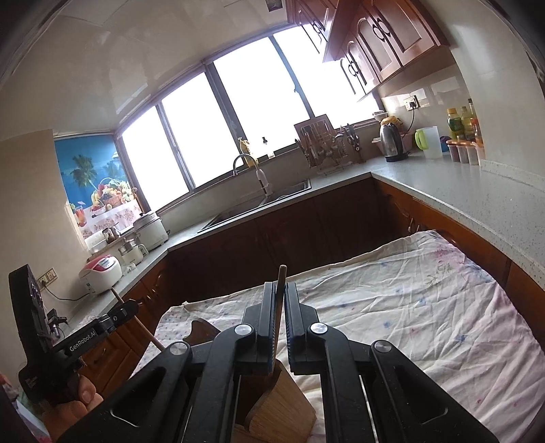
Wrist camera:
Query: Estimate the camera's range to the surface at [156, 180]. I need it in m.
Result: Approximately 1.99 m.
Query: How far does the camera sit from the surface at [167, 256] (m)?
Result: That's 1.36 m.
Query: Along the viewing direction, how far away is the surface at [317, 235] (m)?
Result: That's 1.19 m.
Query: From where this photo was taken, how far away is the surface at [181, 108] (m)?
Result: Depth: 1.69 m.
